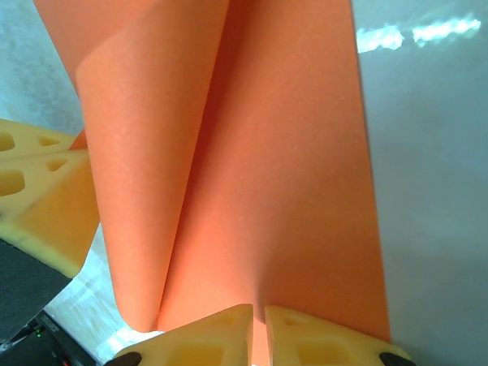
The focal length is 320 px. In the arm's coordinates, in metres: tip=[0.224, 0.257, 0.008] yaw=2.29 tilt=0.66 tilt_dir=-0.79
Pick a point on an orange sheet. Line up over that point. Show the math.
Orange sheet: at (277, 229)
Where the gripper would land: (262, 318)
Error right in the image ≈ 0.005 m
Error up in the image ≈ 0.034 m
Image right, in the arm's axes = (cos(yaw), sin(yaw)) = (cos(2.29), sin(2.29)) = (-0.659, 0.752)
Image up, in the arm's axes = (-sin(yaw), cos(yaw)) = (-0.752, -0.659)
Move = error right × image right + error up × image up = 0.005 × (-0.659, 0.752) + 0.034 × (-0.752, -0.659) = (-0.029, -0.019) m
Goal = tip + move = (0.224, 0.257) + (-0.029, -0.019) = (0.195, 0.238) m
Length of the move = √((-0.029)² + (-0.019)²) = 0.035 m
Already lined up (within 0.02 m)? 0.035 ≥ 0.02, so no
